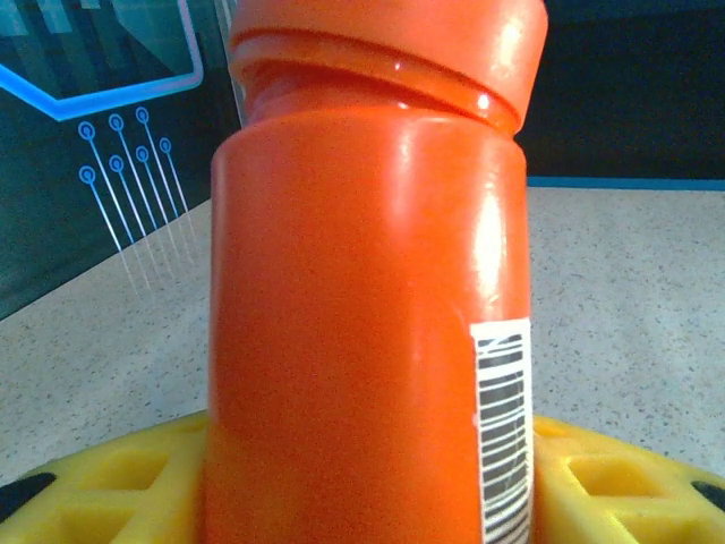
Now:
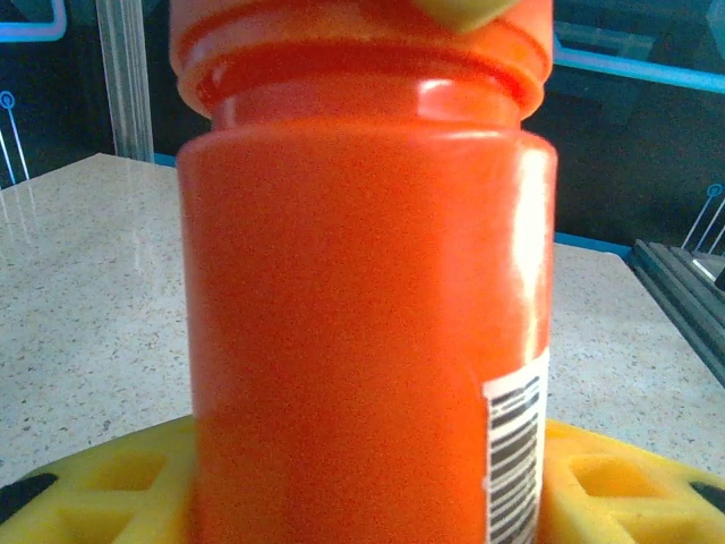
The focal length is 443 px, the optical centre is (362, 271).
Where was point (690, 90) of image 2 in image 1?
out of view
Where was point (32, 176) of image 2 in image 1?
[189, 208]
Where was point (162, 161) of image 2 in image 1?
hidden
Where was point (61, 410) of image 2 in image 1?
hidden
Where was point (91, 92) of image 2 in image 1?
[228, 127]
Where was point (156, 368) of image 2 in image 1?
hidden
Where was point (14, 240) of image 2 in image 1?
[179, 262]
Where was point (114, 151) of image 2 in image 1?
hidden
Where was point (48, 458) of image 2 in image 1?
hidden
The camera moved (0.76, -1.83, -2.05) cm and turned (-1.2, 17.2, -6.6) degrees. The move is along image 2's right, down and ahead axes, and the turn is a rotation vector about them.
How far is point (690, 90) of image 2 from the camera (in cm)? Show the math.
Match in image 1: out of view, so can't triangulate
Depth by eye: about 51.2 cm
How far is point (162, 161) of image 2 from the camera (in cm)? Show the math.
Match in image 1: hidden, so can't triangulate
Depth by eye: about 65.2 cm
